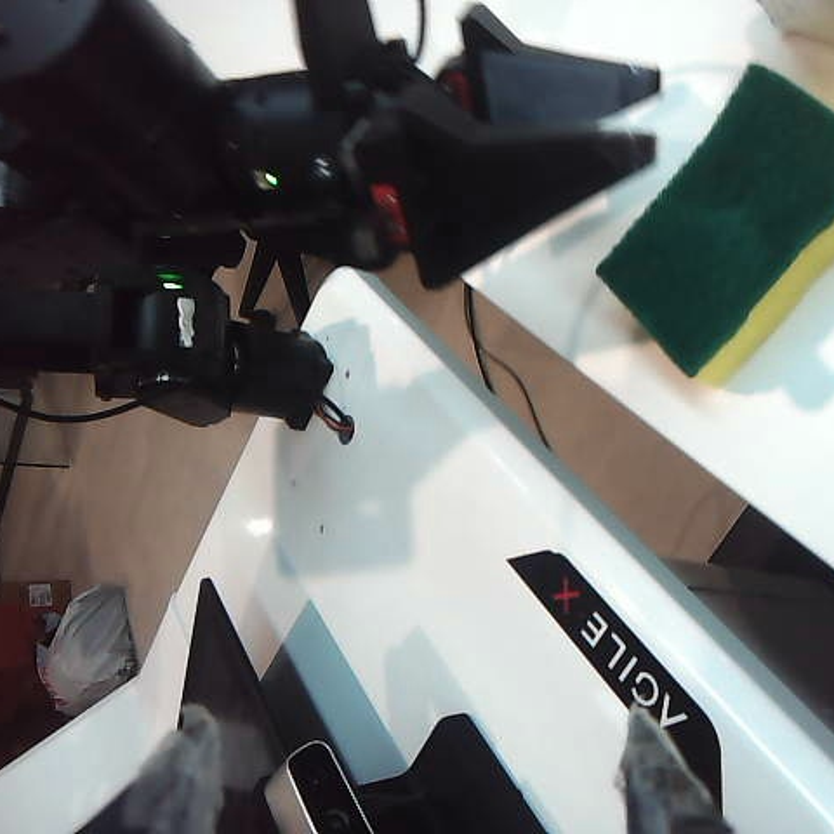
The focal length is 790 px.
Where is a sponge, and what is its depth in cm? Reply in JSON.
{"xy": [786, 183], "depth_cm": 28.5}
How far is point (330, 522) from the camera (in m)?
0.519
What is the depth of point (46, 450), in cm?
376.8
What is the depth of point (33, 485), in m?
3.943
